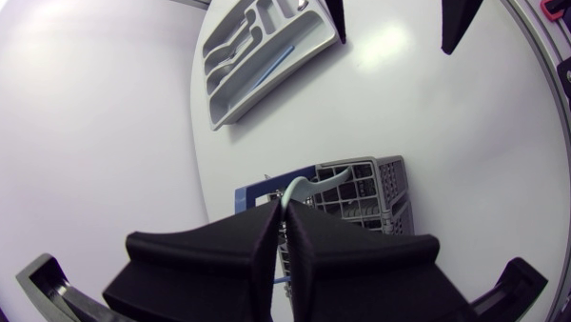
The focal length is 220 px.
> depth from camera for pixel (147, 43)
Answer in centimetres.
The depth is 67.1 centimetres.
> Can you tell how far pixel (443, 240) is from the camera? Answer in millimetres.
It's 221 millimetres away.
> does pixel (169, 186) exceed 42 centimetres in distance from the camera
Yes
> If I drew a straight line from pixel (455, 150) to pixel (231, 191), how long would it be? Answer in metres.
Looks like 0.505 metres.
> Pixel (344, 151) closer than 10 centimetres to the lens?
No
